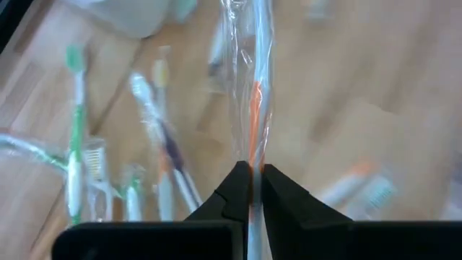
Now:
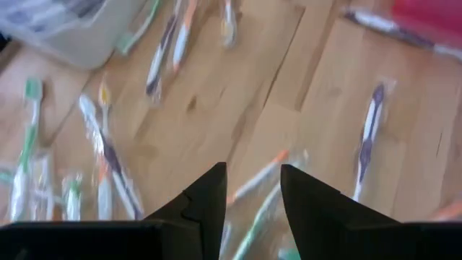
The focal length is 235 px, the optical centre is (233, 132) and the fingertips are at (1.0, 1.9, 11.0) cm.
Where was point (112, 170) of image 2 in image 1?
[174, 166]
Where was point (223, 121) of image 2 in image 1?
[299, 117]
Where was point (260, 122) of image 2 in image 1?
[344, 123]
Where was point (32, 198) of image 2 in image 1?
[89, 191]
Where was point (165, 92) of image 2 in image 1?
[232, 74]
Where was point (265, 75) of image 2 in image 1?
[355, 64]
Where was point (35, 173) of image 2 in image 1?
[90, 163]
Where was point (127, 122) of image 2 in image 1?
[186, 106]
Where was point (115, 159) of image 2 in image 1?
[176, 154]
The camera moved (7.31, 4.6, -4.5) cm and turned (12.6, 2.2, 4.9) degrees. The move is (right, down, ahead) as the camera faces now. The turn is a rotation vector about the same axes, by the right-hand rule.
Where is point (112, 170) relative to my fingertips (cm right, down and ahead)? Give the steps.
Match in image 1: (174, 166)
Lens distortion: small
Corrected for the turn = (174, 166) rotated by (-12.6, -2.2, -4.9) degrees = (166, 228)
Parallax in y = 228 − 170 = 58 px
Pixels from centre = 228 − 132 = 96 px
Depth = (focal length × move down − pixels from centre × move ahead) / parallax = (235 × 4.6 − 96 × (-4.5)) / 58 = (1081 − (-432)) / 58 = 1513 / 58 = 26.1 cm
Right of the camera = (x − centre x) × depth / focal length = (112 − 233) × 26.1 / 235 = -13.4 cm
Down from the camera = (y − centre y) × depth / focal length = (170 − 132) × 26.1 / 235 = 4.2 cm
From the fingertips = (right, down, depth) − fingertips = (-13.4, 4.2, 26.1) − (1.0, 1.9, 11.0) = (-14.4, 2.3, 15.1) cm
If I closed now, would that point be between the fingertips? no
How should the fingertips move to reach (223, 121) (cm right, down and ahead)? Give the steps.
Match in image 1: (299, 117)
Lens distortion: small
Corrected for the turn = (299, 117) rotated by (-12.6, -2.2, -4.9) degrees = (291, 164)
Parallax in x = 291 − 223 = 68 px
Pixels from centre = 291 − 233 = 58 px
Depth = (focal length × move right − pixels from centre × move ahead) / parallax = (235 × 7.31 − 58 × (-4.5)) / 68 = (1717.85 − (-261)) / 68 = 1978.85 / 68 = 29.1 cm
Right of the camera = (x − centre x) × depth / focal length = (223 − 233) × 29.1 / 235 = -1.2 cm
Down from the camera = (y − centre y) × depth / focal length = (121 − 132) × 29.1 / 235 = -1.4 cm
From the fingertips = (right, down, depth) − fingertips = (-1.2, -1.4, 29.1) − (1.0, 1.9, 11.0) = (-2.2, -3.3, 18.1) cm
If I closed now, would that point be between the fingertips? no
